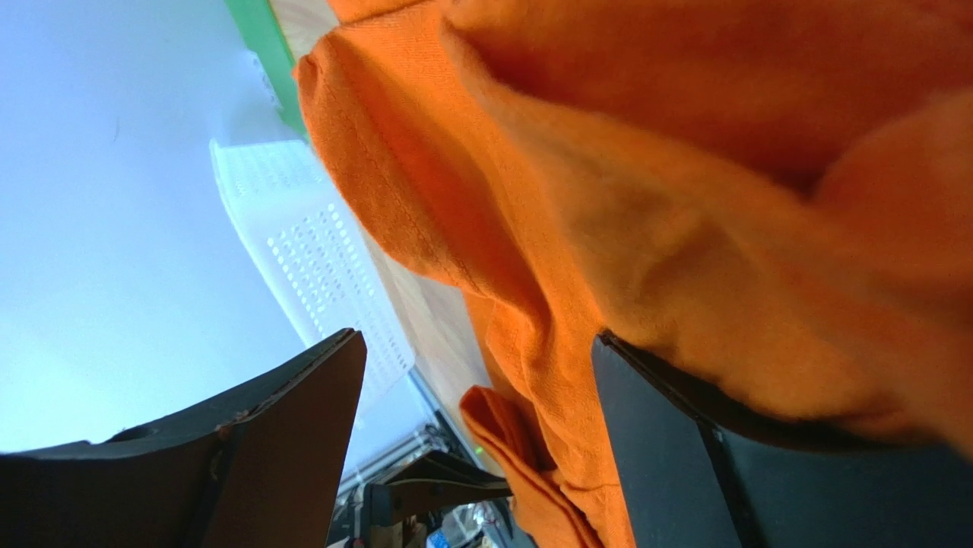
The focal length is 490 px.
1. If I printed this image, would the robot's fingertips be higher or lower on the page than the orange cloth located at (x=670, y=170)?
lower
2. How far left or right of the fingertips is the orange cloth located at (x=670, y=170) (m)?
right 0.030
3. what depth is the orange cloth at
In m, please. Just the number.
0.076
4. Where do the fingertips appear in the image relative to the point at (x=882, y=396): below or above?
above
